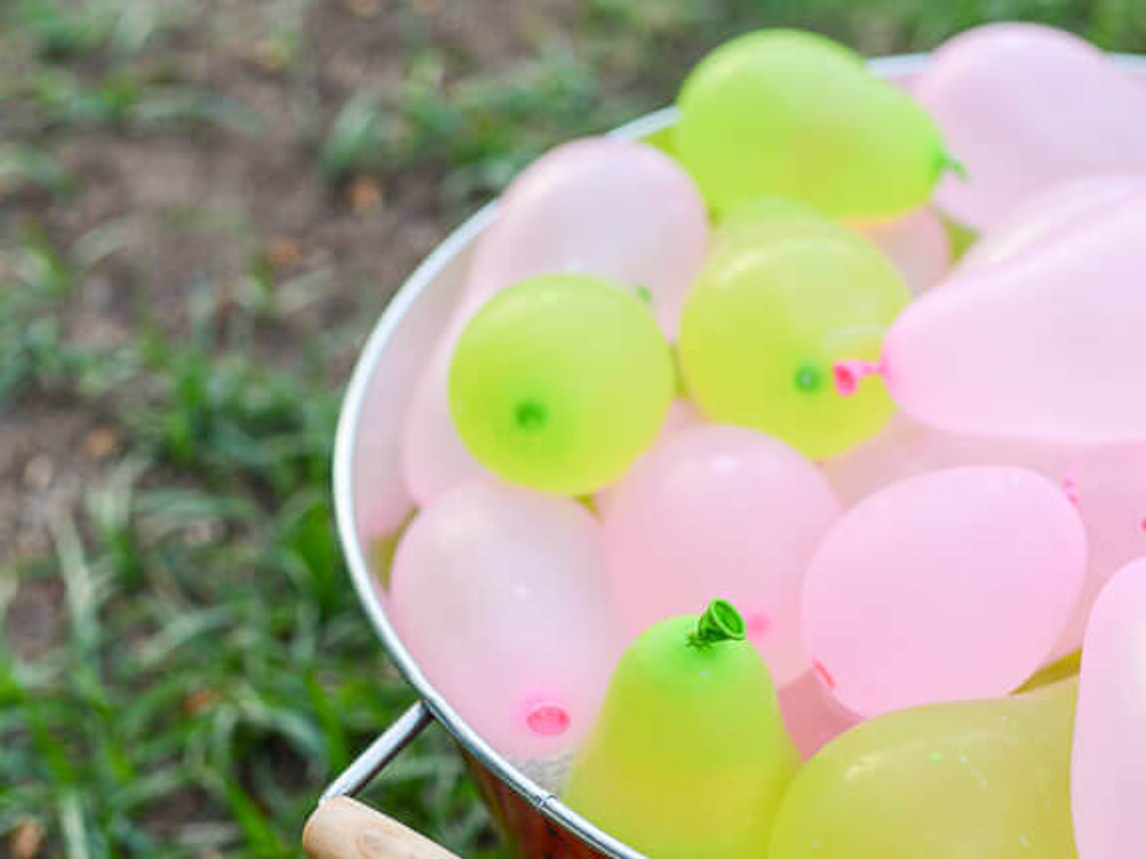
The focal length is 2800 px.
Estimate the light pink balloon seen at column 510, row 613's real width, not how big it looks in the image. Reply in plain English.

Approximately 59 millimeters.

Depth reading at the light pink balloon seen at column 510, row 613? Reply in plain English.

About 788 millimeters from the camera.

how far away is the neon green balloon seen at column 944, row 832 from the camera in this shot
Reply in plain English.

About 720 millimeters from the camera.

